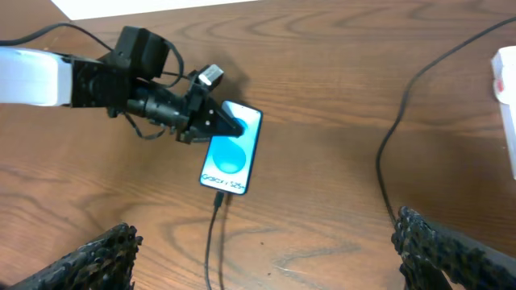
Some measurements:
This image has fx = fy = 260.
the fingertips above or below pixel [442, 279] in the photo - Above
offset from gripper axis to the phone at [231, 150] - Left: 4.2 centimetres; down: 12.1 centimetres
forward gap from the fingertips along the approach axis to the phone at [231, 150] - 32.2 centimetres
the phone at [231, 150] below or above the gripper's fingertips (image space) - Above
